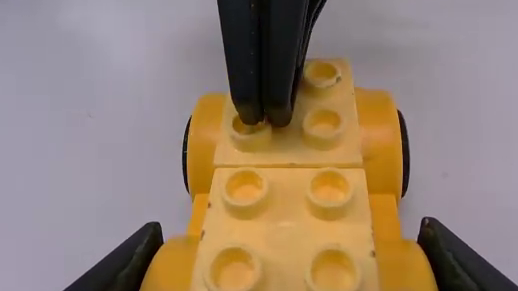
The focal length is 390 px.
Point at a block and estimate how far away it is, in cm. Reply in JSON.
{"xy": [286, 264], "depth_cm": 6.5}
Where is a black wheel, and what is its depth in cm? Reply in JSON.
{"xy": [402, 122], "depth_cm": 10.6}
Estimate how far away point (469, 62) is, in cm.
16.8
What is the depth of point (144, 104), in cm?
15.9
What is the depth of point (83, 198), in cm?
12.7
